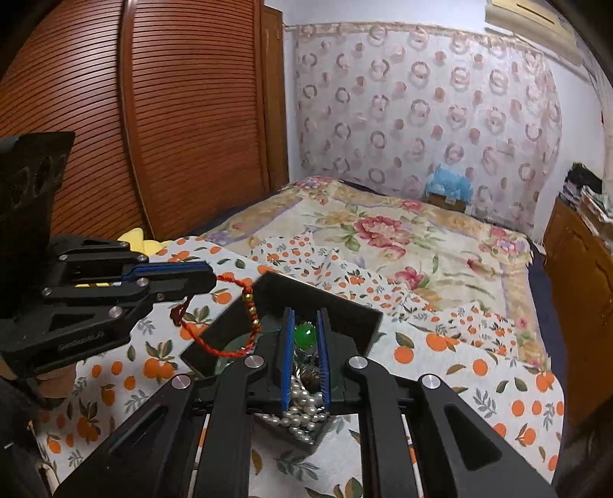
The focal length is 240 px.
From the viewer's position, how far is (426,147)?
5.013 ft

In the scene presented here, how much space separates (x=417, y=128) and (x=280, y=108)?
1176mm

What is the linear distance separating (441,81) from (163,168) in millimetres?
1874

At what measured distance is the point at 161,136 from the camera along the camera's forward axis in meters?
0.680

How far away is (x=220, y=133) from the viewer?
0.916 meters

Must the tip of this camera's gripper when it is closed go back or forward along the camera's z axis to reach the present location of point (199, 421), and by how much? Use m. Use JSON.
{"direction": "back", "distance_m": 0.069}

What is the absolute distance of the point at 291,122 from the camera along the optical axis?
1948 mm

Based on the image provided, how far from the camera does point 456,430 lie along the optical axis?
0.046m

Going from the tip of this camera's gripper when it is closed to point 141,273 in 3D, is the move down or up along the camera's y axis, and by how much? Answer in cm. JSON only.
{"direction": "up", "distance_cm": 2.8}

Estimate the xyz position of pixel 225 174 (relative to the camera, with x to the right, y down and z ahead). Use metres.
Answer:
(-0.382, -0.402, 1.034)

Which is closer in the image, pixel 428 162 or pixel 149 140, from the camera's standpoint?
pixel 149 140

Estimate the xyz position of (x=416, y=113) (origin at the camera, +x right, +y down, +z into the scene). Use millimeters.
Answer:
(850, -1112, 1415)

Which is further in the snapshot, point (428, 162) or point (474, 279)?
point (428, 162)

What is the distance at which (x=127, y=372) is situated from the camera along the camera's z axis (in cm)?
19.6

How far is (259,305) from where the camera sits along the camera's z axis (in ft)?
0.810

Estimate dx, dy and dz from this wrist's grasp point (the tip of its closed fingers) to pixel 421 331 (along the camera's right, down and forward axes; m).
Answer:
(0.129, 0.045, 0.104)

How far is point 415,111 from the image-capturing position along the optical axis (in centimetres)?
140.8

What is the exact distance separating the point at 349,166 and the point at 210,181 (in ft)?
4.491

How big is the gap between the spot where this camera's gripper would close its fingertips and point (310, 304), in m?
0.102

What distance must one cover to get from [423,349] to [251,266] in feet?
0.838

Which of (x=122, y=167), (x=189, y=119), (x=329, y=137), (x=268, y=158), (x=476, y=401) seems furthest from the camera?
(x=329, y=137)

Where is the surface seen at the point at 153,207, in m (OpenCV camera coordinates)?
(-0.584, -0.199, 0.759)

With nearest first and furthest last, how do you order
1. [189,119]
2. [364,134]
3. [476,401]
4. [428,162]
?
[476,401] < [189,119] < [428,162] < [364,134]

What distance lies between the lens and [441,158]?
4.944 ft

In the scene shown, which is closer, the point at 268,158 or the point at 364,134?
the point at 268,158

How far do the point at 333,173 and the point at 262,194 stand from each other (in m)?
1.017

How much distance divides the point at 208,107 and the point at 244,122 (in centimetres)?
23.5
